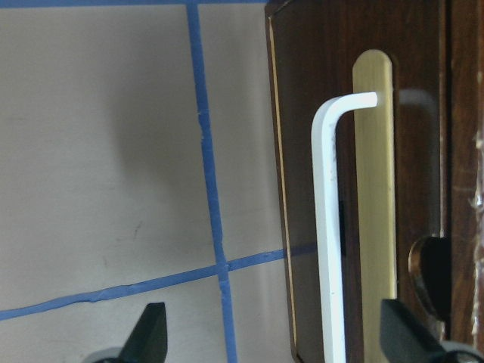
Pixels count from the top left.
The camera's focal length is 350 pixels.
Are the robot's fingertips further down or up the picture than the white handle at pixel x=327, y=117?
down
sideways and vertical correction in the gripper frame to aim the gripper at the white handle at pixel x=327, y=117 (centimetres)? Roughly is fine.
right: 3, up: 9
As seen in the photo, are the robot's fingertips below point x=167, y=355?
no
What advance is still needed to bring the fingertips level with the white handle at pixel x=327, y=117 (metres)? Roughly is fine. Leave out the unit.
0.02
